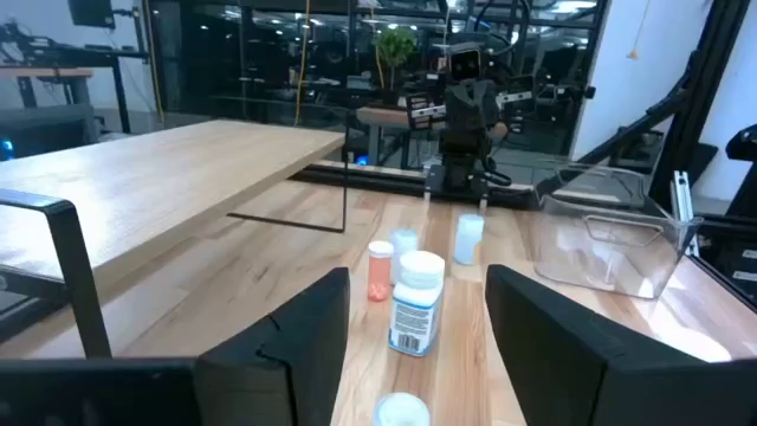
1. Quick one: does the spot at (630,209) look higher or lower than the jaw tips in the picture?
higher
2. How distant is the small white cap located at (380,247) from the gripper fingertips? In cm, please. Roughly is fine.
29 centimeters
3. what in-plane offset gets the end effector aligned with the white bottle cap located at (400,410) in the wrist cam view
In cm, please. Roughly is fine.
0 centimeters to the left; 12 centimeters down
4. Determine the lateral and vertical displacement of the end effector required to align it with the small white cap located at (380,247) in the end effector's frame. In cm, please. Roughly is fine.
1 centimeter to the left; 11 centimeters down
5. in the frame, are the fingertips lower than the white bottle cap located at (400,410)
no
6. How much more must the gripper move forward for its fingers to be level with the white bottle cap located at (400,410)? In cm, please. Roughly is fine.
7 centimeters
